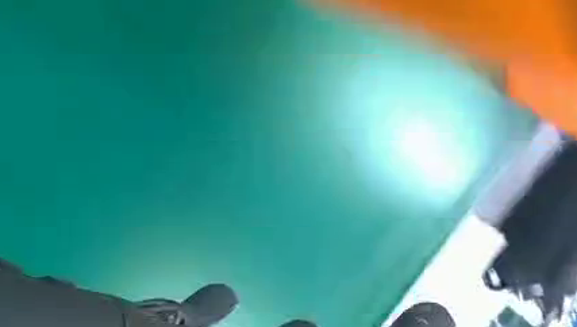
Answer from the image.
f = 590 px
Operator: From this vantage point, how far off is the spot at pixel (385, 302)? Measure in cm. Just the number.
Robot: 68.4
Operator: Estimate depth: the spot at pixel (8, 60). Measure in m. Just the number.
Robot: 0.238
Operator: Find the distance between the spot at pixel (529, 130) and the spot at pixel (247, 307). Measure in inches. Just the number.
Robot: 18.8
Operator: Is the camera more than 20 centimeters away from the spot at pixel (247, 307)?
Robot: Yes
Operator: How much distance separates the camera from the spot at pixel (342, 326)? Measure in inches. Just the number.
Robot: 24.6
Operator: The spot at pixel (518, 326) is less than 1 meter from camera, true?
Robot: No
